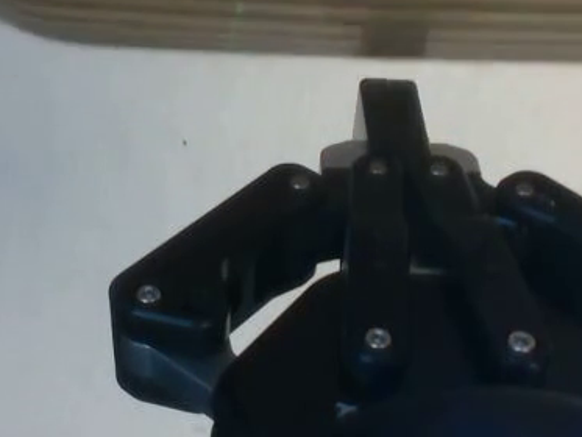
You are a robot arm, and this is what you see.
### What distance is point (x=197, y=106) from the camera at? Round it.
It's about 0.47 m away.

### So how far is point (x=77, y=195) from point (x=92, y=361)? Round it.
The distance is about 0.12 m.

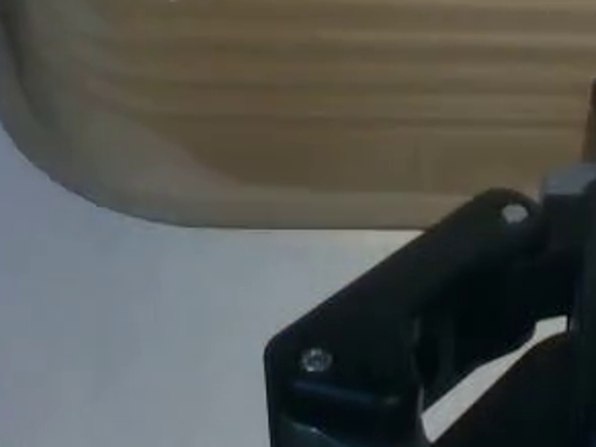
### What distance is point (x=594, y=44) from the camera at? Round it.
It's about 0.26 m away.

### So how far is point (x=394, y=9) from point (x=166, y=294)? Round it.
The distance is about 0.33 m.

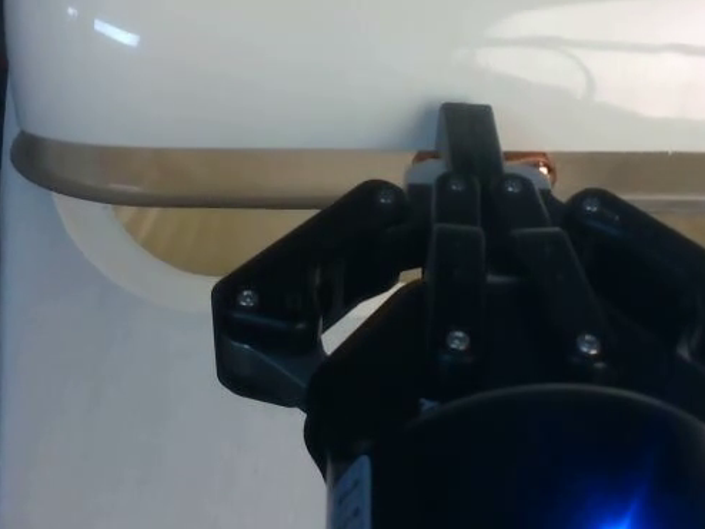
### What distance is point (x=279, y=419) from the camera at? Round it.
It's about 0.61 m away.

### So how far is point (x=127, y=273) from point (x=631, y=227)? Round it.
The distance is about 0.29 m.

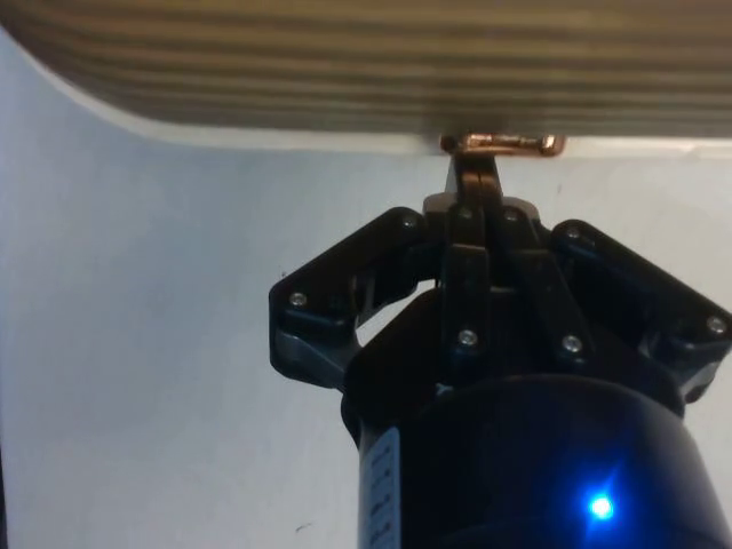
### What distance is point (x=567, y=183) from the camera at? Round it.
It's about 0.41 m away.

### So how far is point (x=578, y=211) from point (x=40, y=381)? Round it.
The distance is about 0.37 m.

